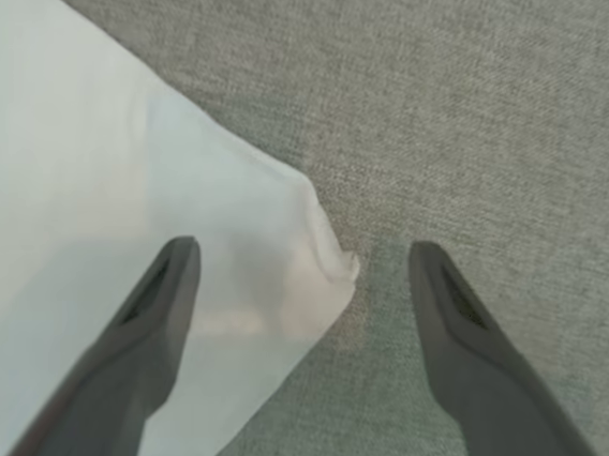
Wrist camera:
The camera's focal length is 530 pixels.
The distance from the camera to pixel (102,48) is 114 millimeters.
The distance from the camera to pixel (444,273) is 98 millimeters.
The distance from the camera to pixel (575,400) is 139 millimeters.
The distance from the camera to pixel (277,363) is 129 millimeters.
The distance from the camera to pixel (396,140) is 125 millimeters.
